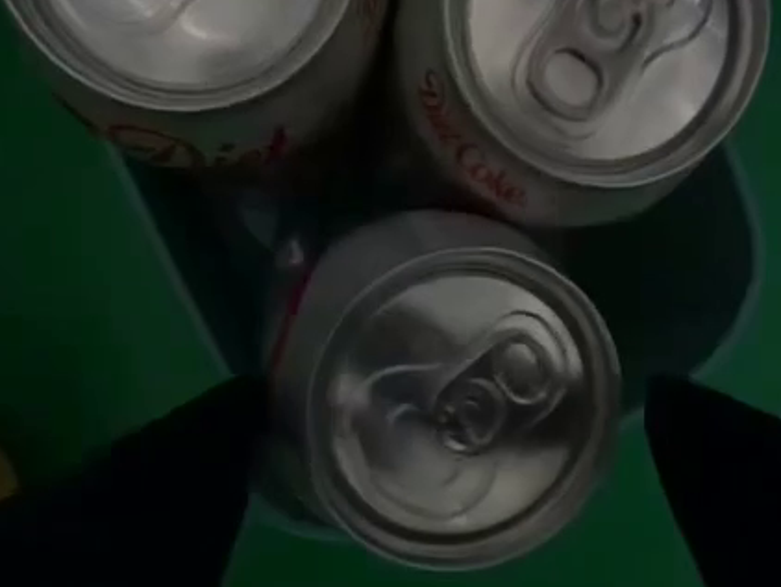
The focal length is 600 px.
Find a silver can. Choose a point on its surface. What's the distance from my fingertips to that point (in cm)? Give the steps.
Where the fingertips would meet: pixel (436, 399), depth ≈ 10.9 cm
Silver can: pixel (445, 369), depth ≈ 9.5 cm
Forward = object depth - fingertip depth = 9.5 - 10.9 = -1.4 cm
Right of the fingertips ≈ 0.0 cm
Down from the fingertips ≈ -0.7 cm
Straight-line distance = sqrt(forward^2 + right^2 + down^2) = sqrt((-1.4)^2 + 0.0^2 + (-0.7)^2) = 1.6 cm
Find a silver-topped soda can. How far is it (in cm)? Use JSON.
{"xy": [582, 62], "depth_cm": 9.0}
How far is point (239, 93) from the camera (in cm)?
9.0
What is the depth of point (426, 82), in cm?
9.7
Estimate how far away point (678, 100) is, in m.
0.093
